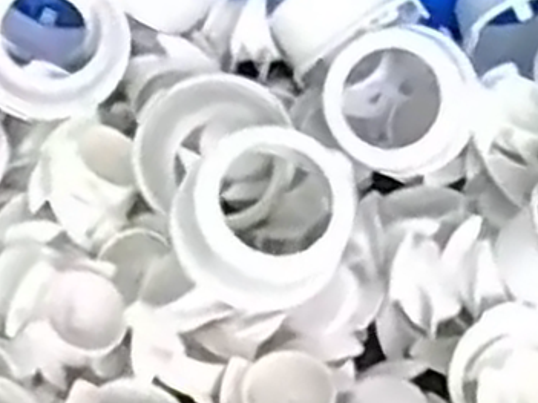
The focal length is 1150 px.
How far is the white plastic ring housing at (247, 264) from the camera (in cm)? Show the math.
Opposite edges: (168, 219), (354, 219)
Actual size ≈ 5.6 cm
Apparent size = 354 − 168 = 186 px
Depth = focal length × actual size / apparent size = 1150 × 5.6 / 186 = 34.6 cm
